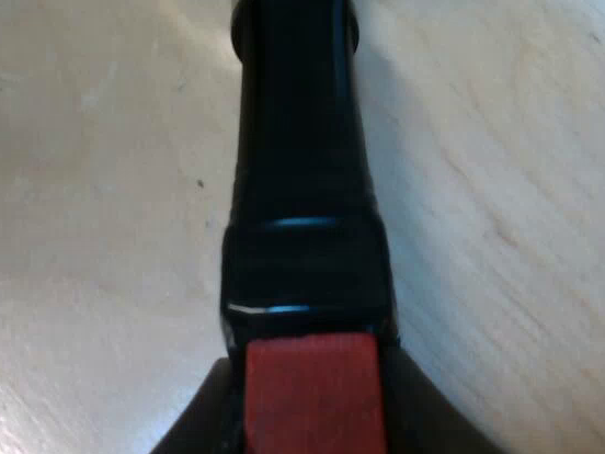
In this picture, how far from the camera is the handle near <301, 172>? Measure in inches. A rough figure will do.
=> 4 inches
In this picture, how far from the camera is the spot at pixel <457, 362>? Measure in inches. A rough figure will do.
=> 6 inches
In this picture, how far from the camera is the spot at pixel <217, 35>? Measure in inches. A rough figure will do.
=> 7 inches
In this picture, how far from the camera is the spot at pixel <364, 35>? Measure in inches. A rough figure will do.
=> 7 inches
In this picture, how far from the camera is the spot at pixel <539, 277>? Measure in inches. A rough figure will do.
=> 6 inches
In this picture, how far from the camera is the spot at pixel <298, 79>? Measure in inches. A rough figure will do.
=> 5 inches
